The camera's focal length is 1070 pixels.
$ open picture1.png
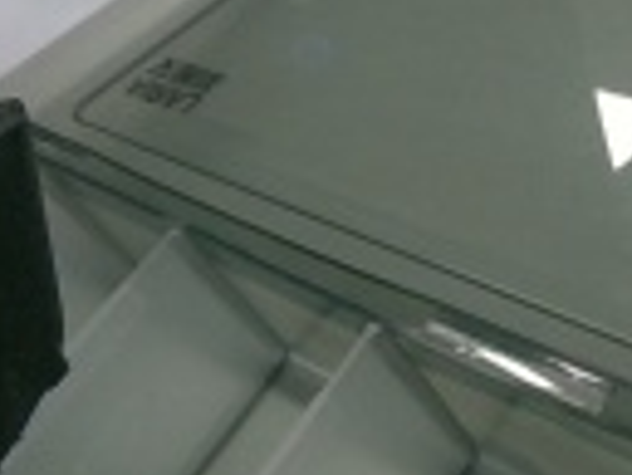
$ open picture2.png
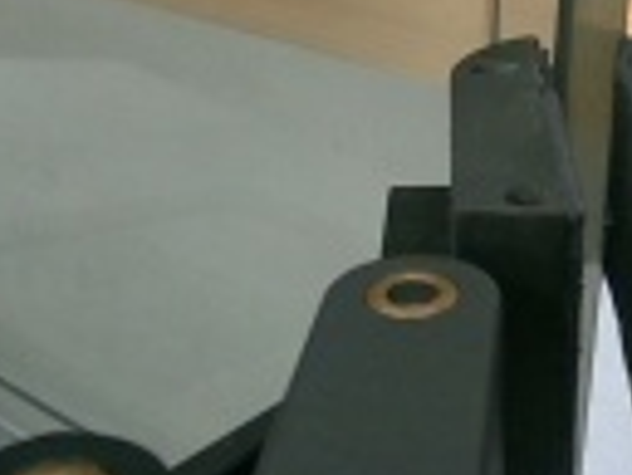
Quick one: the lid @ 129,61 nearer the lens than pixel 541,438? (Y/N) N.
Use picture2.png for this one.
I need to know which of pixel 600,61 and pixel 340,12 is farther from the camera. Pixel 340,12.
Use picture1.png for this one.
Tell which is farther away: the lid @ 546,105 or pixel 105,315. The lid @ 546,105.
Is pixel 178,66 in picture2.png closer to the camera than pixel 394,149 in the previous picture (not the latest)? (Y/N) Y.
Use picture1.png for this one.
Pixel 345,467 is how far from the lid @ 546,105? Approx. 10.1 centimetres.
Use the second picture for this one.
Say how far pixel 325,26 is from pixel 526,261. Approx. 5.9 centimetres.
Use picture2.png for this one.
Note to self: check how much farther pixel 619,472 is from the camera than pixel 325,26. Approx. 8.7 centimetres.
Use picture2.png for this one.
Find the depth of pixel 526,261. Approx. 7.7 centimetres.
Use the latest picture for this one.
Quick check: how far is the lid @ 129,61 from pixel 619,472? Approx. 12.7 centimetres.
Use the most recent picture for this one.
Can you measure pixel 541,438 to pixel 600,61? Approx. 3.8 centimetres.
